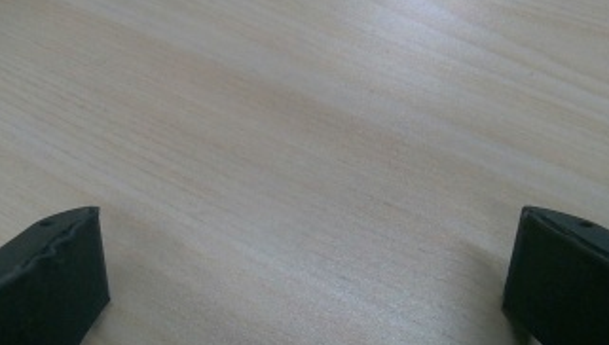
The camera sees the point at (86,213) at a depth of 7.4cm.
Measured from the camera, the point at (564,228) is 7.4cm away.
In this image, the depth of the point at (598,177) is roughly 12.2cm.
Between the point at (10,222) and the point at (283,232), the distance is 7.2cm.
The camera is separated from the point at (21,126) by 11.5cm.
The depth of the point at (283,232) is 10.6cm.
The segment joining the point at (183,275) and the point at (21,126) has a length of 6.8cm.
